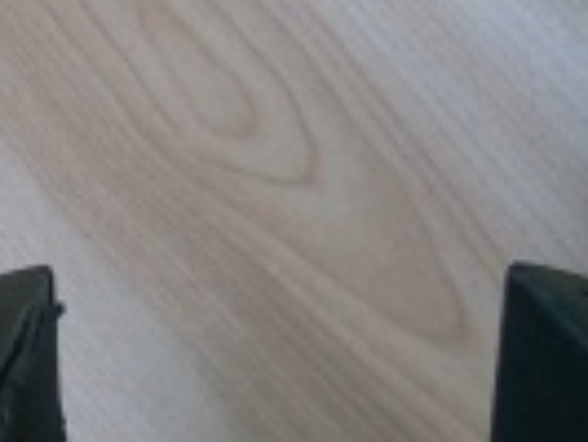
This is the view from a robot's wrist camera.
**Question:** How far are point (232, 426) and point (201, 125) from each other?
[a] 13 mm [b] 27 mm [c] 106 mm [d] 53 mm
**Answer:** d

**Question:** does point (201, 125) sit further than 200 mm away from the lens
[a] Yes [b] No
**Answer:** b

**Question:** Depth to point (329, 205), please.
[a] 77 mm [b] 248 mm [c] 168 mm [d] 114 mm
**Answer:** c

